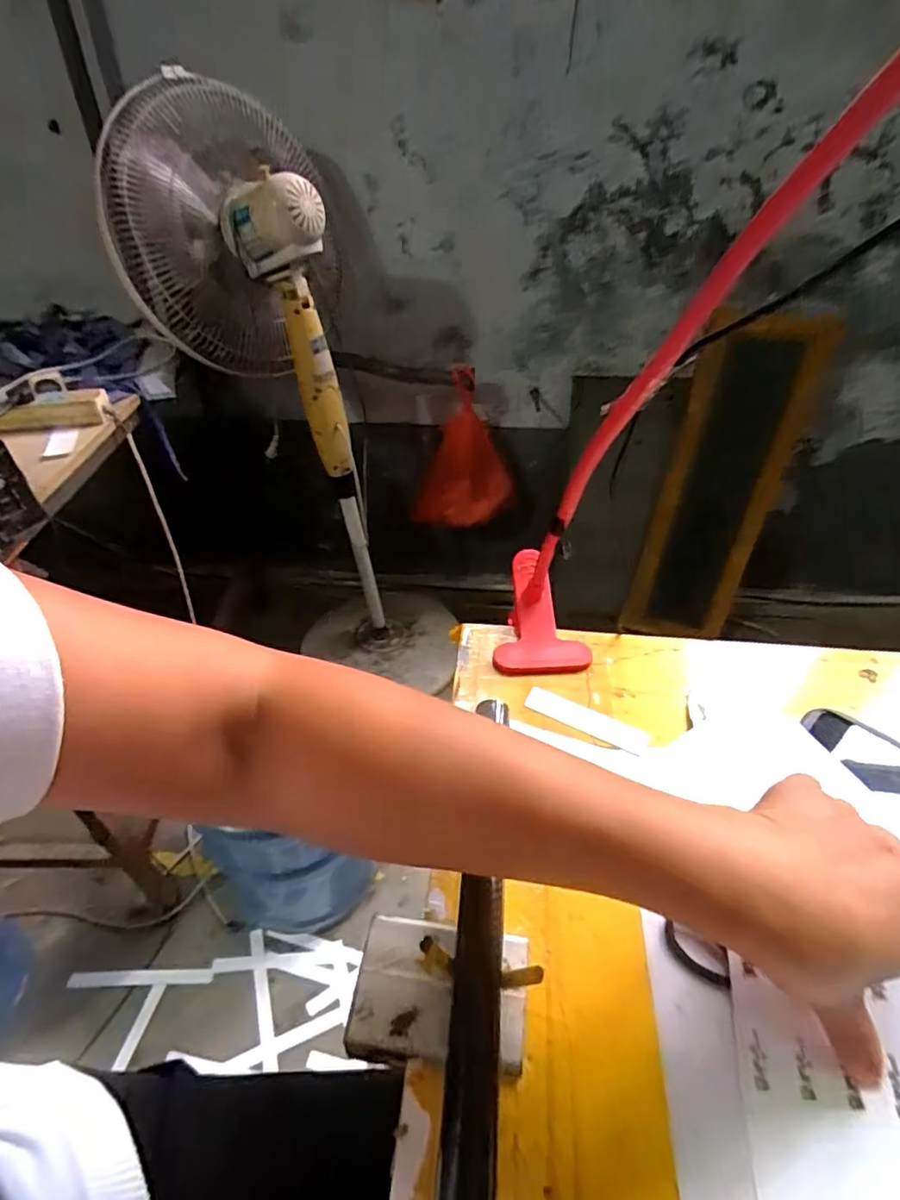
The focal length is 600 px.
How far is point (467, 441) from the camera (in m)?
1.314
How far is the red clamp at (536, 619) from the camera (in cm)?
47.3
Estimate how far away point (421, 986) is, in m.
0.263
